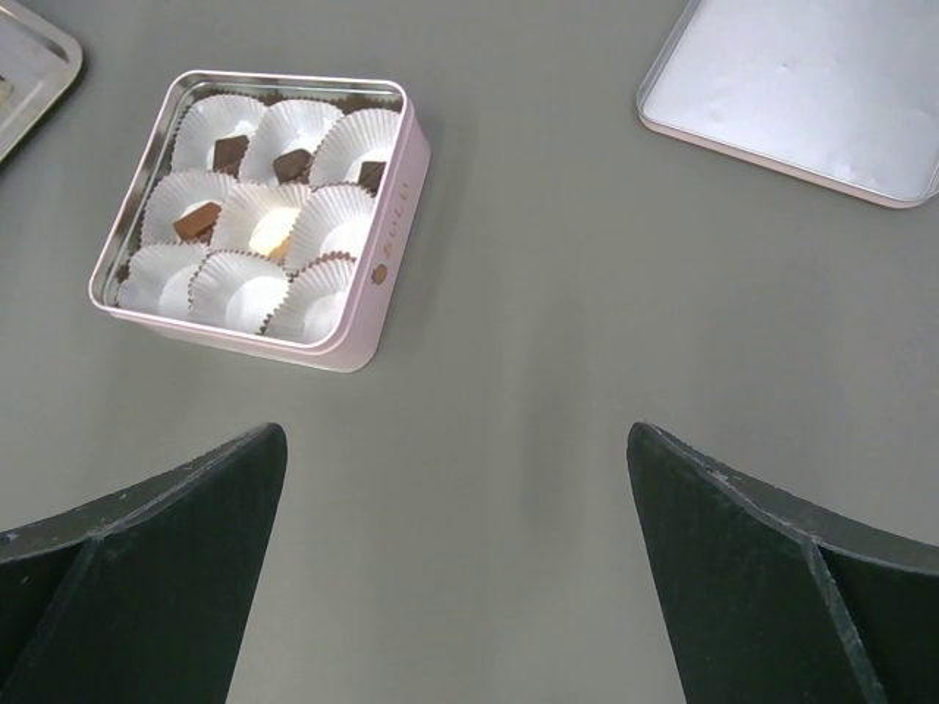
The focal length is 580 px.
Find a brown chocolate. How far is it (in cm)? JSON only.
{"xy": [194, 228], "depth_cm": 39.0}
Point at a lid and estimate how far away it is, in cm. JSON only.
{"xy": [816, 91], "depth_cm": 35.8}
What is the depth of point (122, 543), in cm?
7.8
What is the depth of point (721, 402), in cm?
32.0
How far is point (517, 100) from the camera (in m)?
0.40
